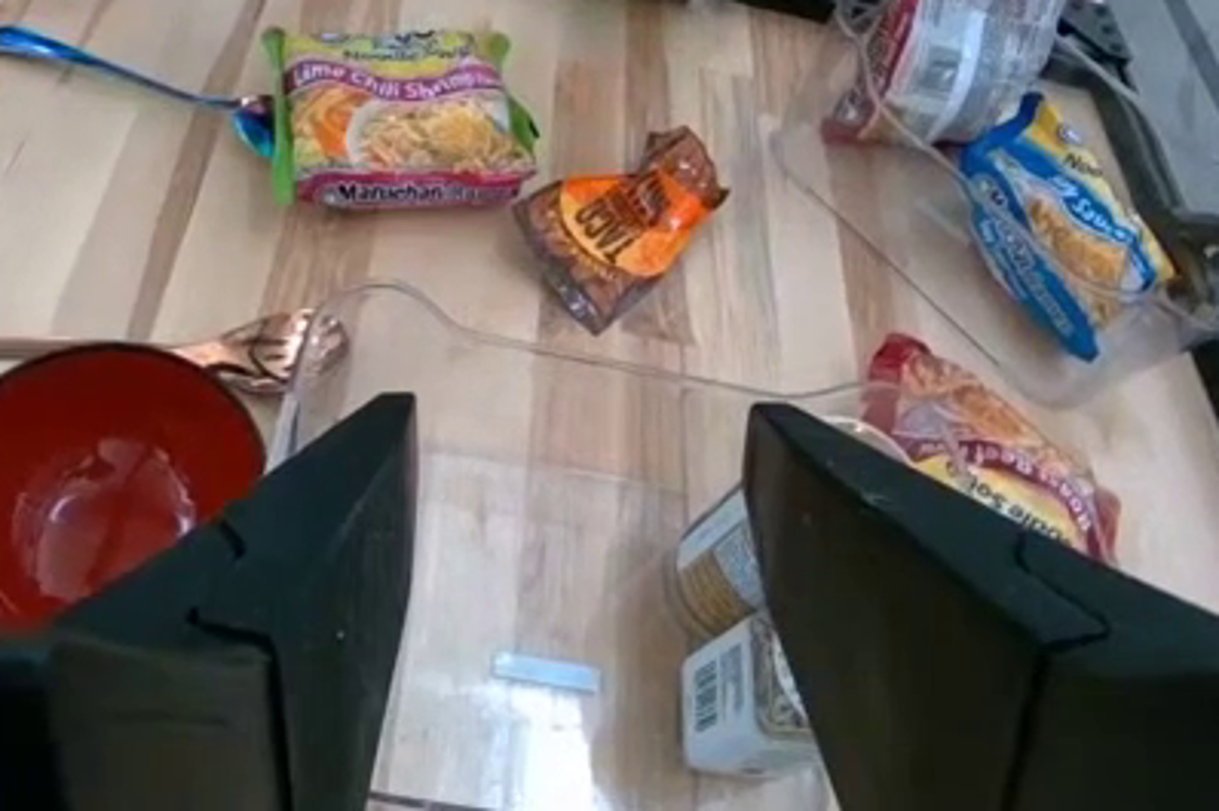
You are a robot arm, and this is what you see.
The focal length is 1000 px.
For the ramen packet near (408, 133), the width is 0.13 meters.
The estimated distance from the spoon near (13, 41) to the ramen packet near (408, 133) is 0.22 meters.
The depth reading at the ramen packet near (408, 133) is 0.50 meters.
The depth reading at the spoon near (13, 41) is 0.52 meters.
